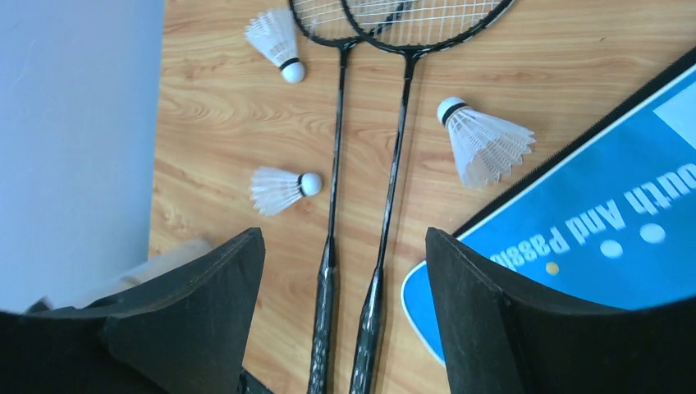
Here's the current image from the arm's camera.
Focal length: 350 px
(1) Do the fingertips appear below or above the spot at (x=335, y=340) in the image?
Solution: above
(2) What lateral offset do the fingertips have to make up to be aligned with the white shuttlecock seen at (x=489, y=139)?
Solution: right: 11.3 centimetres
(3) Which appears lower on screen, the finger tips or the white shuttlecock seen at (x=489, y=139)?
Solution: the finger tips
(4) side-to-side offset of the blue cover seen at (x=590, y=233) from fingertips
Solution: right: 17.6 centimetres
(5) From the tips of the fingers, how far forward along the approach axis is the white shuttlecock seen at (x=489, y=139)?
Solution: 11.7 centimetres
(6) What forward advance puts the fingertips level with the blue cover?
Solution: 5.3 centimetres
